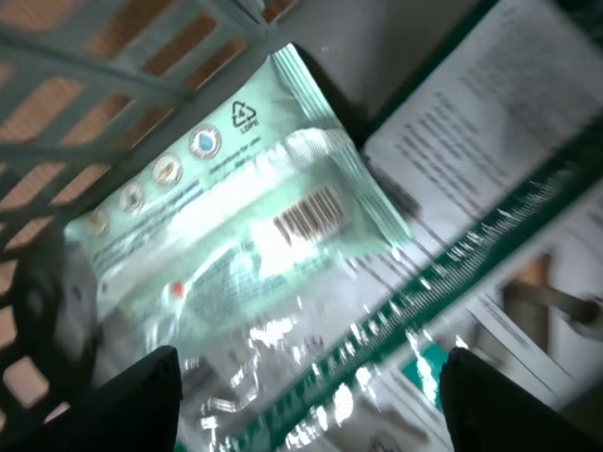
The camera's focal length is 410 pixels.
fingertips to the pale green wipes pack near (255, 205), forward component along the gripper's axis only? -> 7.4 cm
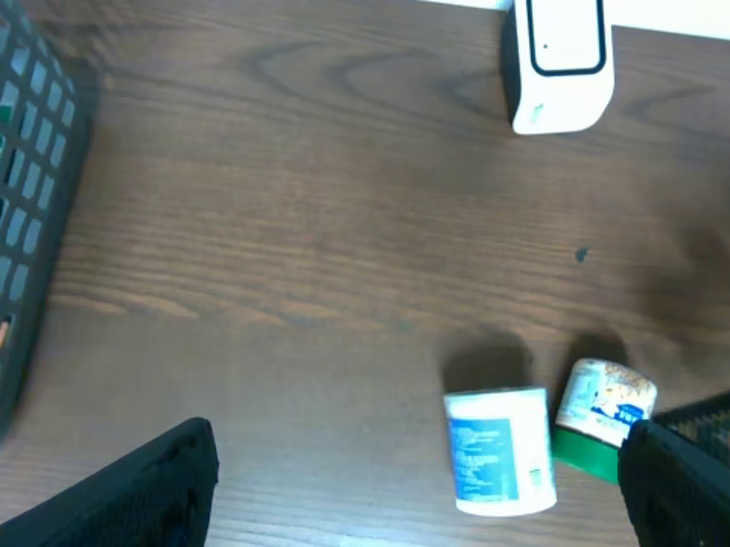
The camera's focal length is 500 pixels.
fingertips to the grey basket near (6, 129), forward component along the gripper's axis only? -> 27.5 cm
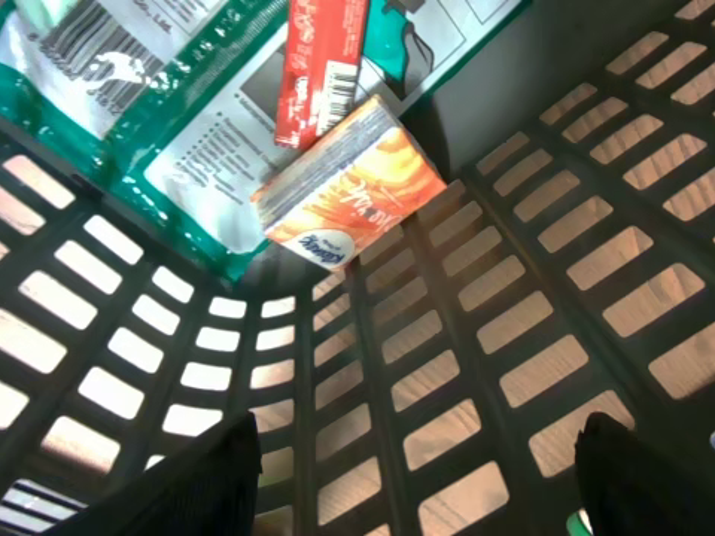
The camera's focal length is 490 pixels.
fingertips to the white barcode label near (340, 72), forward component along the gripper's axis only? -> 14.4 cm
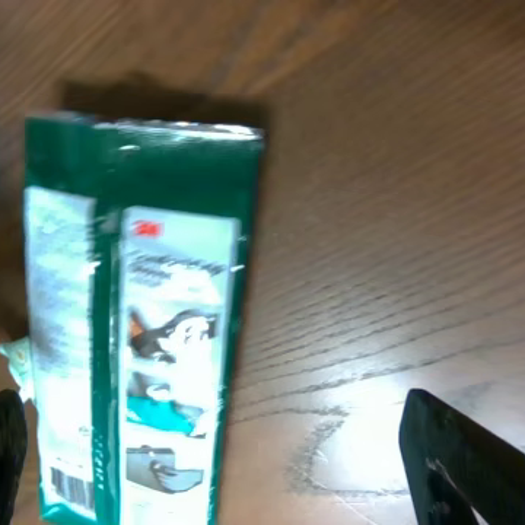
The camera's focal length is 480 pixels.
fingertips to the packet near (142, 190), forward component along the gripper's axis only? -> 16.6 cm
